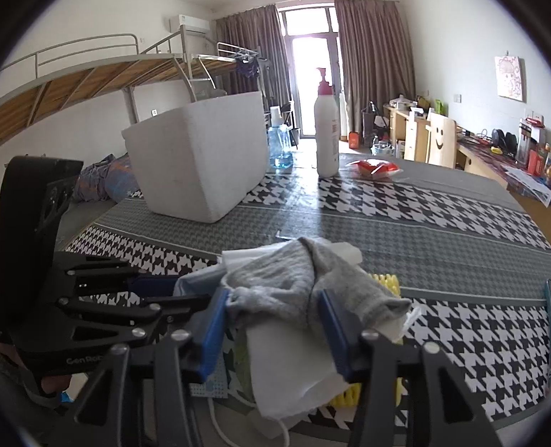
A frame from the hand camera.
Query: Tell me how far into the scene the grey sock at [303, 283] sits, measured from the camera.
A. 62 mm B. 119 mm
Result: B
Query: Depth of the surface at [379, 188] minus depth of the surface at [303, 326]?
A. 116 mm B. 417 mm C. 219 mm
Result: C
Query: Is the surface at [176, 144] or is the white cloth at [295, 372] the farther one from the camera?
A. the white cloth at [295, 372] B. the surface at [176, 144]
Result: B
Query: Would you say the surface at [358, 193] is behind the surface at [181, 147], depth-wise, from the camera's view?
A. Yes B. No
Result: A
